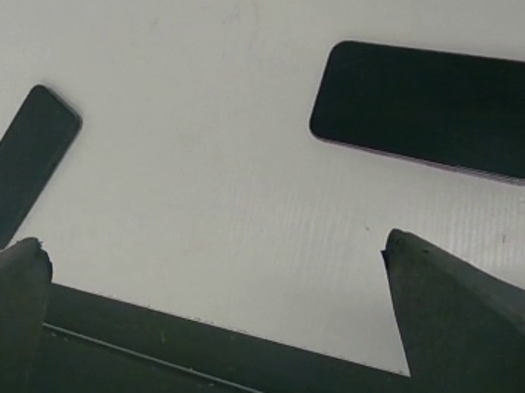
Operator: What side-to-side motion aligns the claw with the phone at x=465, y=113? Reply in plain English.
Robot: Compared with the fingertips, the phone at x=465, y=113 sits off to the side by 0.147 meters right.
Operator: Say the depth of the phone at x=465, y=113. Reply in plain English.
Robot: The camera is separated from the phone at x=465, y=113 by 0.349 meters.
